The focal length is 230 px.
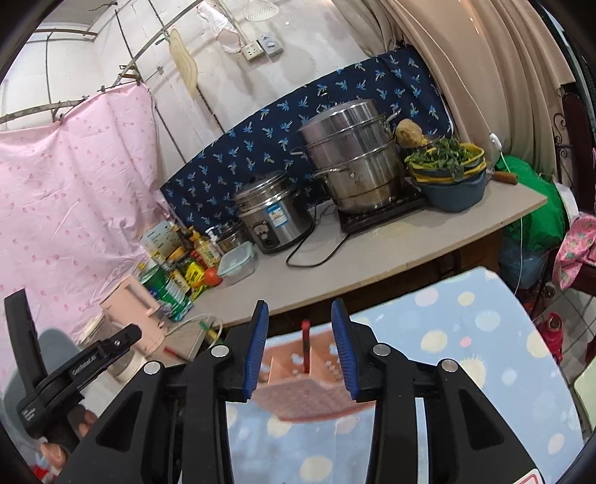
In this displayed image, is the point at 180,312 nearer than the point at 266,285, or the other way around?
the point at 266,285

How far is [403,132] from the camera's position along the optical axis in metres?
0.636

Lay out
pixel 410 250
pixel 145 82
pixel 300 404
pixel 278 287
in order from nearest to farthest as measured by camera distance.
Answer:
pixel 300 404 → pixel 410 250 → pixel 278 287 → pixel 145 82

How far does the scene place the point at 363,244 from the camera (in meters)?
0.629

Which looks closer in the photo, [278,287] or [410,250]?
[410,250]

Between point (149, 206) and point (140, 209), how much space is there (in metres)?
0.058

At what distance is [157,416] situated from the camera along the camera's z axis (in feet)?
0.151

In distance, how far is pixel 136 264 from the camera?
85.3 centimetres

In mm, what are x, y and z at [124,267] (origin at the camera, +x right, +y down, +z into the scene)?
(-739, 72, 765)

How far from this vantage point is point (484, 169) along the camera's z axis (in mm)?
438

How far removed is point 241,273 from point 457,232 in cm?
68.9

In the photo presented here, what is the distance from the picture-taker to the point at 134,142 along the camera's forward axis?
0.859 meters

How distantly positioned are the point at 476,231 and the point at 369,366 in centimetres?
53.5

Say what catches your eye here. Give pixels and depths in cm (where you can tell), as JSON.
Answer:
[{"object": "holder", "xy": [302, 384], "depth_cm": 23.8}, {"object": "red stick", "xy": [306, 346]}]

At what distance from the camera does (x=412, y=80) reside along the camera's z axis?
65.6cm

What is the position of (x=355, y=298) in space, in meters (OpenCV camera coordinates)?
(0.156, 0.136, 0.626)

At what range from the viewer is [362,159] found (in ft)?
1.880

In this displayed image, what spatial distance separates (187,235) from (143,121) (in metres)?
0.698
